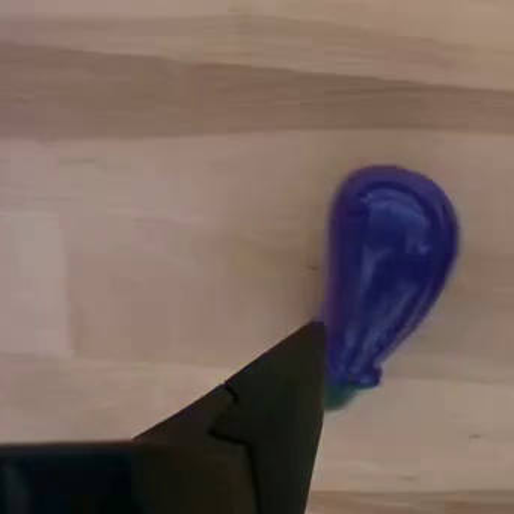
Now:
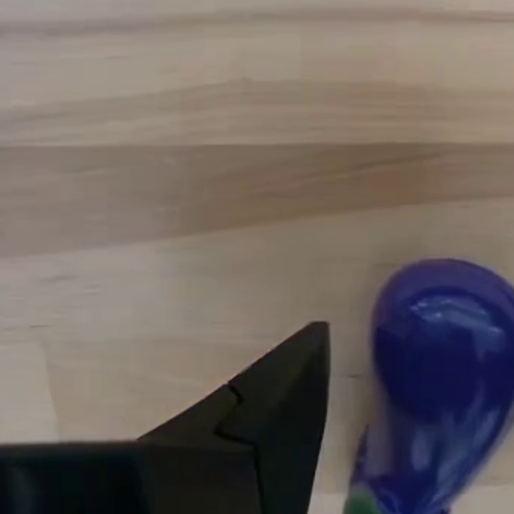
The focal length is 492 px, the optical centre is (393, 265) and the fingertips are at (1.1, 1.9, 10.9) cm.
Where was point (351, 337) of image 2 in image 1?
[311, 234]
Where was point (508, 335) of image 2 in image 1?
[435, 234]
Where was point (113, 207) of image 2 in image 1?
[132, 106]
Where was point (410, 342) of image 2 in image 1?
[359, 238]
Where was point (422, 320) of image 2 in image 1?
[371, 220]
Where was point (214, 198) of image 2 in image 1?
[214, 107]
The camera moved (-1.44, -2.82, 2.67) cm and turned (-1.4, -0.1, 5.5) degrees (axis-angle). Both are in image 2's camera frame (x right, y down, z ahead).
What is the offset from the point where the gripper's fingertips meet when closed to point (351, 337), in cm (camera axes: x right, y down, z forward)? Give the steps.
Match in image 1: (311, 234)
Lens distortion: small
Without the rotation = (311, 234) rotated by (1.4, 0.1, -5.5) degrees = (309, 230)
Shift in y = 230 − 337 = -107 px
Pixels from centre = 230 − 265 = -35 px
Depth = (focal length × move down − pixels from centre × move ahead) ÷ shift = (492 × (-2.82) − (-35) × 2.67) ÷ (-107) = (-1387.44 − (-93.45)) ÷ (-107) = -1293.99 ÷ (-107) = 12.1 cm
Right of the camera = (x − centre x) × depth ÷ focal length = (351 − 393) × 12.1 ÷ 492 = -1.0 cm
Down from the camera = (y − centre y) × depth ÷ focal length = (337 − 265) × 12.1 ÷ 492 = 1.8 cm
Offset = (right, down, depth) − fingertips = (-1.0, 1.8, 12.1) − (1.1, 1.9, 10.9) = (-2.1, -0.1, 1.2) cm
Would closing now pinch that exact spot? maybe
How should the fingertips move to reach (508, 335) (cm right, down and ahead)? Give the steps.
Match in image 1: (435, 234)
Lens distortion: small
Without the rotation = (435, 234) rotated by (1.4, 0.1, -5.5) degrees = (432, 218)
Shift in y = 218 − 335 = -117 px
Pixels from centre = 218 − 265 = -47 px
Depth = (focal length × move down − pixels from centre × move ahead) ÷ shift = (492 × (-2.82) − (-47) × 2.67) ÷ (-117) = (-1387.44 − (-125.49)) ÷ (-117) = -1261.95 ÷ (-117) = 10.8 cm
Right of the camera = (x − centre x) × depth ÷ focal length = (508 − 393) × 10.8 ÷ 492 = 2.5 cm
Down from the camera = (y − centre y) × depth ÷ focal length = (335 − 265) × 10.8 ÷ 492 = 1.5 cm
Offset = (right, down, depth) − fingertips = (2.5, 1.5, 10.8) − (1.1, 1.9, 10.9) = (1.4, -0.4, -0.1) cm
Would closing now pinch that exact spot? yes
